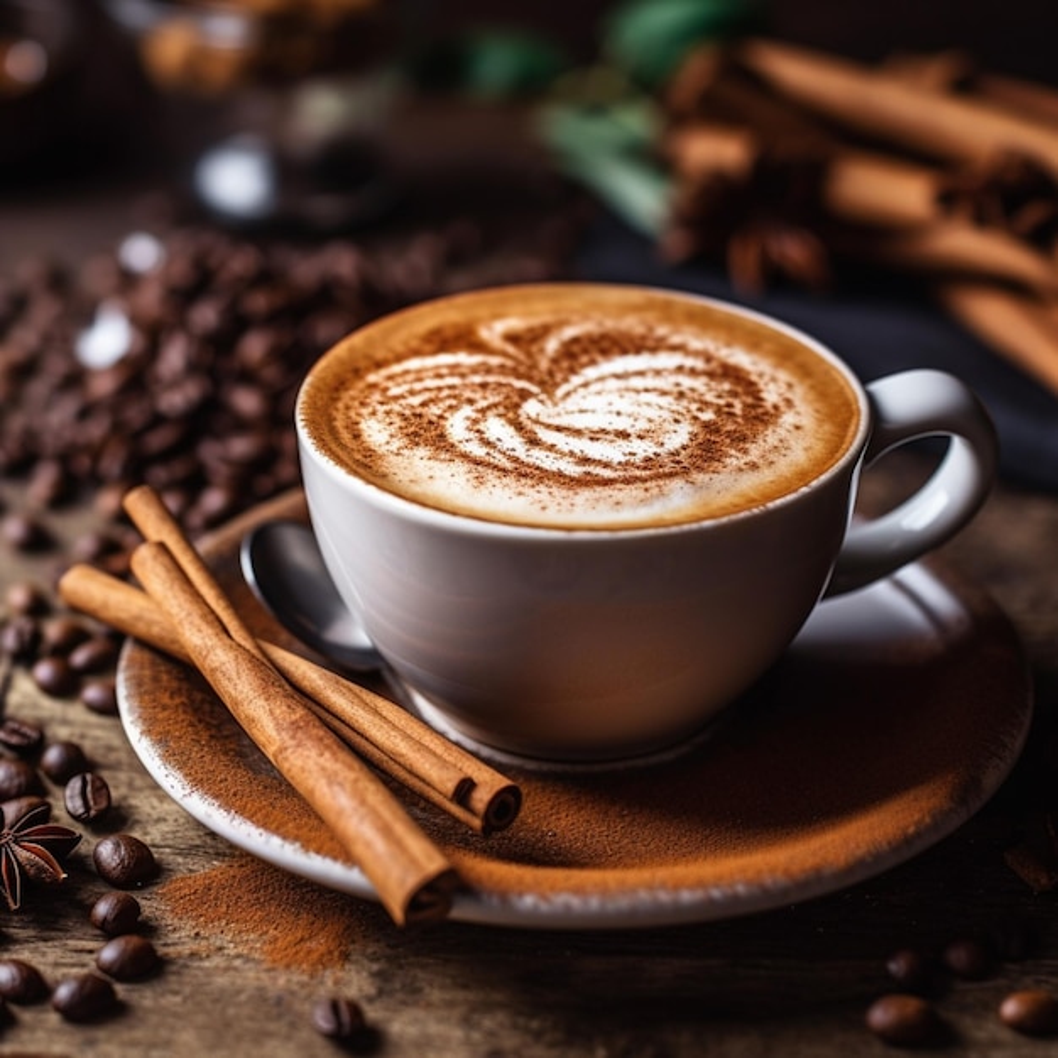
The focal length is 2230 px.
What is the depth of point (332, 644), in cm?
42.0
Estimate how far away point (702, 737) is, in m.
0.400
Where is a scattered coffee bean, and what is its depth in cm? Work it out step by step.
Pixel: (905, 1019)
Opposite edges: (867, 1011), (942, 1030)
Size in pixels = √((942 − 867)² + (1030 − 1011)²) = 77 px
Real size ≈ 1.2 cm
Depth = focal length × real size / size in pixels = 2230 × 1.2 / 77 = 34.8 cm
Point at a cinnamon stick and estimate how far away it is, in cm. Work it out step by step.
Pixel: (332, 705)
Opposite edges: (65, 573), (518, 807)
Size in pixels = √((518 − 65)² + (807 − 573)²) = 510 px
Real size ≈ 8.6 cm
Depth = focal length × real size / size in pixels = 2230 × 8.6 / 510 = 37.6 cm
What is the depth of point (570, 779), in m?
0.389
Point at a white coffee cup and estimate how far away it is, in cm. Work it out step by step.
Pixel: (622, 583)
Opposite edges: (354, 609), (987, 492)
Size in pixels = √((987 − 354)² + (609 − 492)²) = 644 px
Real size ≈ 10.8 cm
Depth = focal length × real size / size in pixels = 2230 × 10.8 / 644 = 37.4 cm
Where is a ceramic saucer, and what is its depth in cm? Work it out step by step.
Pixel: (693, 812)
Opposite edges: (179, 798), (1018, 744)
Size in pixels = √((1018 − 179)² + (798 − 744)²) = 841 px
Real size ≈ 14.3 cm
Depth = focal length × real size / size in pixels = 2230 × 14.3 / 841 = 37.9 cm
